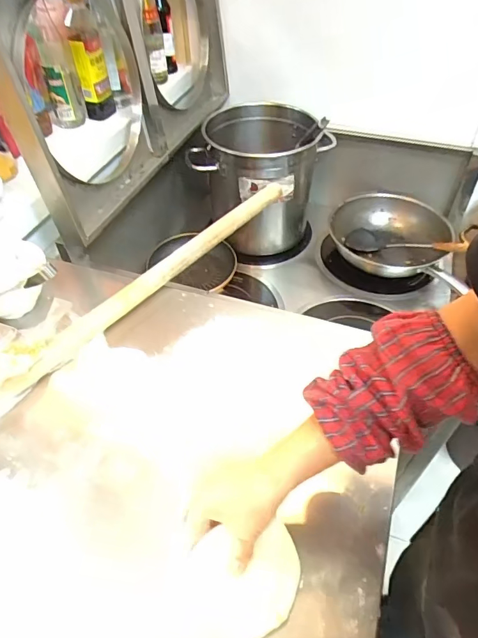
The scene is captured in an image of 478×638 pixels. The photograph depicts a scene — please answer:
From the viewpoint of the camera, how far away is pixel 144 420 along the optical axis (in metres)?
0.58

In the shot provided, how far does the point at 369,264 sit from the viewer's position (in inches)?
46.19

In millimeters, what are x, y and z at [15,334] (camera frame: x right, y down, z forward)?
(-307, 21, 599)

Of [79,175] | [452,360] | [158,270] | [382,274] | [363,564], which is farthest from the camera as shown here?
[382,274]

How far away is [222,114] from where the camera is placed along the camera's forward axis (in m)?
1.19

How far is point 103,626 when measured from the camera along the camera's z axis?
1.495 ft

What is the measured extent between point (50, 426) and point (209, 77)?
1085 millimetres

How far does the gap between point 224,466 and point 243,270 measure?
878mm

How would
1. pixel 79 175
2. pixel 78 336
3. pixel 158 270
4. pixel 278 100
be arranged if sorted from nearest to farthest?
1. pixel 78 336
2. pixel 158 270
3. pixel 79 175
4. pixel 278 100

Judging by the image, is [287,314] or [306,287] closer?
[287,314]

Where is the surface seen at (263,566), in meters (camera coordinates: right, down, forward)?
(0.026, 0.257, 0.455)

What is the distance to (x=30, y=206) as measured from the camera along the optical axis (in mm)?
801

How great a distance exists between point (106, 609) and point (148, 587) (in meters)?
0.05

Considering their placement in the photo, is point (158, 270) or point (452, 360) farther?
point (158, 270)

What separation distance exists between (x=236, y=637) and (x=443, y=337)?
341 mm

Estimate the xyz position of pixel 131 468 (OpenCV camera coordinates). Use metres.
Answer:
(-0.134, 0.187, 0.548)

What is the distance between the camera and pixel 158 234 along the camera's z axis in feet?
4.40

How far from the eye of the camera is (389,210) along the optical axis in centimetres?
131.1

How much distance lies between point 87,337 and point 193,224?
2.649ft

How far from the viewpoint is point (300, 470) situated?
1.309 ft

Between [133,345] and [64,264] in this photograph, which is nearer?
[133,345]

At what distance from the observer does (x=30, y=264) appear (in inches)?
26.98

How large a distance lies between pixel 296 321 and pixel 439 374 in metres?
0.39
